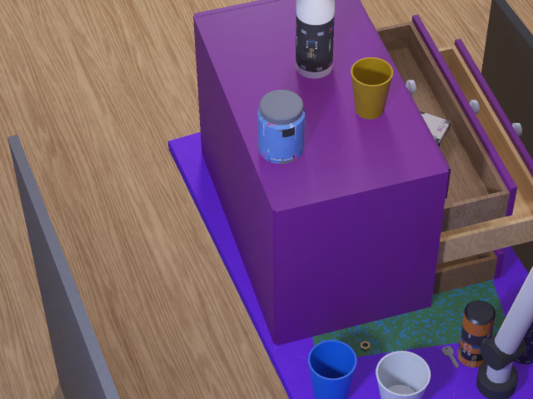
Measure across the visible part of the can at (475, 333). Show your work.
Actual size: about 5.1 cm
Opposite edges: (461, 331), (490, 336)
Apparent size = sqrt((490 - 461)^2 + (336 - 331)^2) = 29 px
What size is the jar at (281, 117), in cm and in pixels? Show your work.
Actual size: about 12.0 cm
Opposite edges: (281, 90), (281, 163)
Apparent size = 163 - 90 = 73 px
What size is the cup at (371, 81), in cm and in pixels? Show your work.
Actual size: about 10.3 cm
Opposite edges: (371, 57), (371, 119)
Apparent size = 119 - 57 = 62 px
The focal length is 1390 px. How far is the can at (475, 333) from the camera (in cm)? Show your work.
Depth = focal length * actual size / apparent size = 1390 * 5.1 / 29 = 244.4 cm
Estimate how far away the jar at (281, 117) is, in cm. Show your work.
Depth = focal length * actual size / apparent size = 1390 * 12.0 / 73 = 228.5 cm
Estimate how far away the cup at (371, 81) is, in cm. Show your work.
Depth = focal length * actual size / apparent size = 1390 * 10.3 / 62 = 230.9 cm
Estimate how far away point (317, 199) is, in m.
2.235
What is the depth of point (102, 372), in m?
2.309
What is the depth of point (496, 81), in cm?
300.6
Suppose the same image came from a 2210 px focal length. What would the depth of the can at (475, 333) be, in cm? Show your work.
Depth = focal length * actual size / apparent size = 2210 * 5.1 / 29 = 388.7 cm
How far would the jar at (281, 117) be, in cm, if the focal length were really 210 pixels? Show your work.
Depth = focal length * actual size / apparent size = 210 * 12.0 / 73 = 34.5 cm
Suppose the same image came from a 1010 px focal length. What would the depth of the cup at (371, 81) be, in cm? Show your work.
Depth = focal length * actual size / apparent size = 1010 * 10.3 / 62 = 167.8 cm
